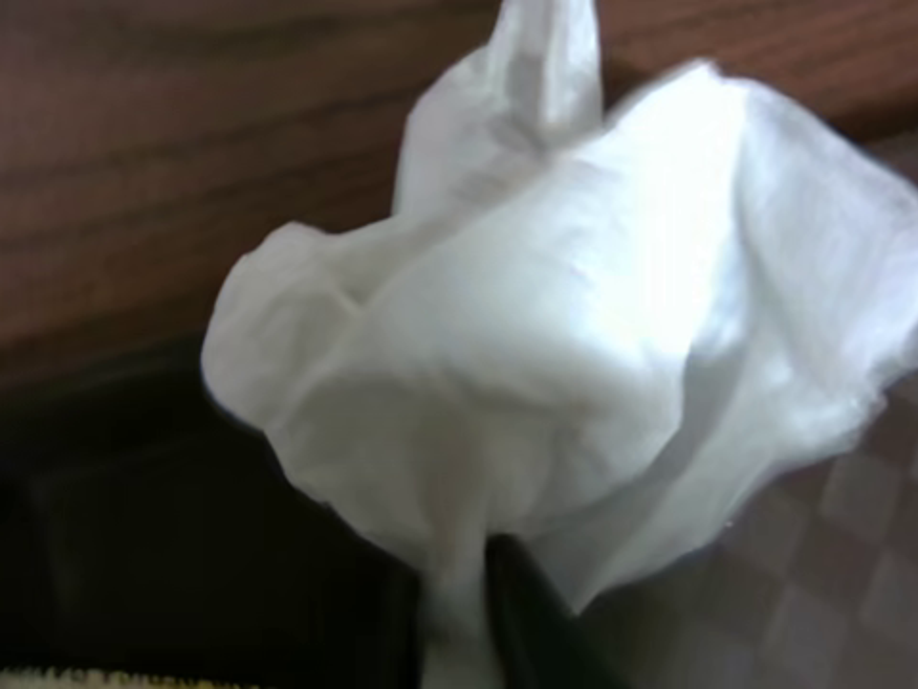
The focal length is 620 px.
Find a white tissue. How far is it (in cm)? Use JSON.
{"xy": [544, 362], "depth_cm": 9.7}
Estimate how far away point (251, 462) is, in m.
0.10
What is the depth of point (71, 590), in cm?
9.6
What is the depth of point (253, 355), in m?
0.10
